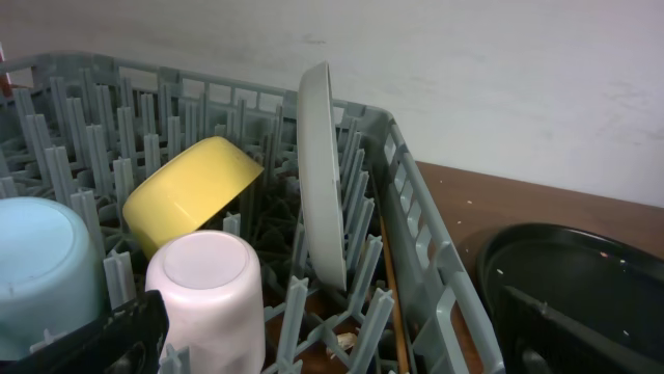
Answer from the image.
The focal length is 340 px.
range to the pale round plate located at (x=316, y=134) from gripper tips = 124 mm
the light-blue cup located at (x=52, y=269) or the yellow bowl located at (x=185, y=192) nearest fingertips = the light-blue cup
